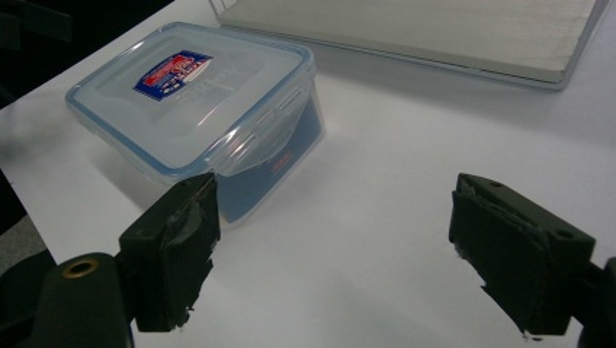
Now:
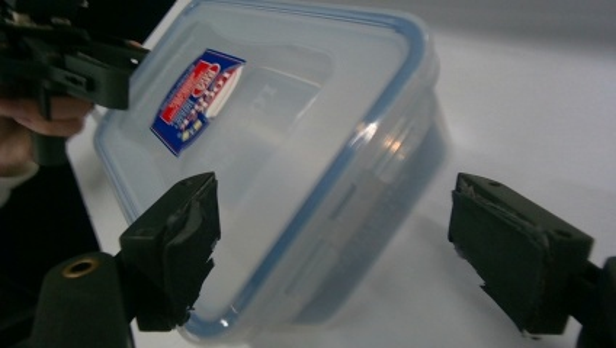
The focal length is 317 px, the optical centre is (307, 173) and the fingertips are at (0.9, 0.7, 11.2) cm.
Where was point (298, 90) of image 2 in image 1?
[243, 70]
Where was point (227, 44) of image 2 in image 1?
[198, 48]
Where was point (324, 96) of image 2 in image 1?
[257, 77]
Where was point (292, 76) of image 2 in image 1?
[241, 63]
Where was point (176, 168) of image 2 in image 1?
[158, 107]
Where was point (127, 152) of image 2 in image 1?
[104, 103]
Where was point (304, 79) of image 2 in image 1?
[247, 65]
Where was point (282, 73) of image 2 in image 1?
[235, 62]
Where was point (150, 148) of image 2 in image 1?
[132, 99]
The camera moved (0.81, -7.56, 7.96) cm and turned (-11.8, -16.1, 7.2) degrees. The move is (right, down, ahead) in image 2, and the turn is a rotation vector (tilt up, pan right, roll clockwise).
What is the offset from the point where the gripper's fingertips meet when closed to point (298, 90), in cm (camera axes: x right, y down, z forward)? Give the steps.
Match in image 1: (243, 70)
Lens distortion: small
Without the rotation = (243, 70) rotated by (11.8, 16.1, -7.2) degrees = (314, -1)
Shift in y = -1 - 90 = -91 px
Pixels from centre = -1 - 173 = -174 px
Depth = (focal length · move down - pixels from centre · move ahead) / shift = (317 · (-7.56) - (-174) · 7.96) / (-91) = (-2396.52 - (-1385.04)) / (-91) = -1011.48 / (-91) = 11.1 cm
Right of the camera = (x - centre x) · depth / focal length = (298 - 307) · 11.1 / 317 = -0.3 cm
Down from the camera = (y - centre y) · depth / focal length = (90 - 173) · 11.1 / 317 = -2.9 cm
Offset = (right, down, depth) - fingertips = (-0.3, -2.9, 11.1) - (0.9, 0.7, 11.2) = (-1.2, -3.6, -0.1) cm
Between the fingers? no
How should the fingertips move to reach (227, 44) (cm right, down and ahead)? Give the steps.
Match in image 1: (198, 48)
Lens distortion: small
Without the rotation = (198, 48) rotated by (11.8, 16.1, -7.2) degrees = (266, -14)
Shift in y = -14 - 44 = -58 px
Pixels from centre = -14 - 173 = -187 px
Depth = (focal length · move down - pixels from centre · move ahead) / shift = (317 · (-7.56) - (-187) · 7.96) / (-58) = (-2396.52 - (-1488.52)) / (-58) = -908 / (-58) = 15.7 cm
Right of the camera = (x - centre x) · depth / focal length = (227 - 307) · 15.7 / 317 = -4.0 cm
Down from the camera = (y - centre y) · depth / focal length = (44 - 173) · 15.7 / 317 = -6.4 cm
Offset = (right, down, depth) - fingertips = (-4.0, -6.4, 15.7) - (0.9, 0.7, 11.2) = (-4.9, -7.1, 4.5) cm
Between the fingers? no
